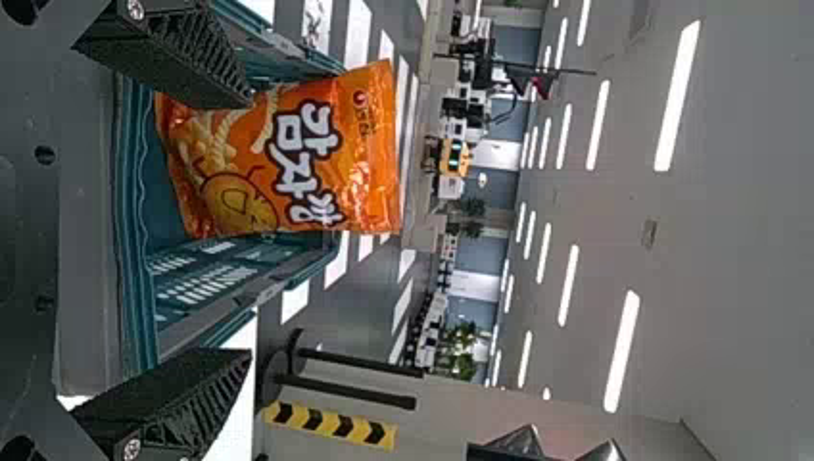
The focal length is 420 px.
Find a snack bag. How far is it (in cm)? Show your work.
Pixel: (283, 166)
Opposite edges: (170, 168), (394, 146)
Size in the image = √((394 − 170)² + (168 − 146)²) = 225 px
True size ≈ 21.7 cm
Distance from the camera = focal length × true size / size in the image = 420 × 21.7 / 225 = 40.5 cm
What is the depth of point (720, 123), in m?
2.915
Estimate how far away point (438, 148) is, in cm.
700.2
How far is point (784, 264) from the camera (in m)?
2.161
